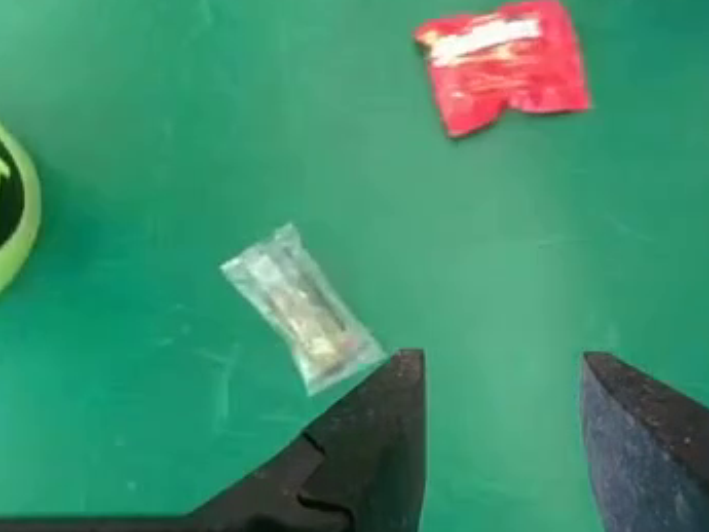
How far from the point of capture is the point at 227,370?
319mm

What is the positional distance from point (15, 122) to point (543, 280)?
27.5 centimetres

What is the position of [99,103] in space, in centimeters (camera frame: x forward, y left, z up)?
(35.7, 12.7, 8.2)

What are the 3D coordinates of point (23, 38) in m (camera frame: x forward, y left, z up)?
(0.369, 0.170, 0.119)

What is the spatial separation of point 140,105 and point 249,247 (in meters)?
0.096

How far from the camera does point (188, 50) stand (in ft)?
1.181

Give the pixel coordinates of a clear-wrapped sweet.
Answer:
(299, 307)

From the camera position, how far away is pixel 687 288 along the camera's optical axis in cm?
30.8

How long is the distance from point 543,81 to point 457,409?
6.74 inches

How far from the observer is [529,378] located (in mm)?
305

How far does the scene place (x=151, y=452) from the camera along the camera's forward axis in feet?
1.026

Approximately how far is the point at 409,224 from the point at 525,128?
0.259 feet

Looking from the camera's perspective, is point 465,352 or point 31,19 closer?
point 465,352

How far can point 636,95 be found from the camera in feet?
1.095

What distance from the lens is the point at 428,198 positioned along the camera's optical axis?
33.0 cm

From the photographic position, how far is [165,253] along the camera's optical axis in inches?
13.18

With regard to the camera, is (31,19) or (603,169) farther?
(31,19)

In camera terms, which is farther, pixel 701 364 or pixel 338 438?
pixel 701 364
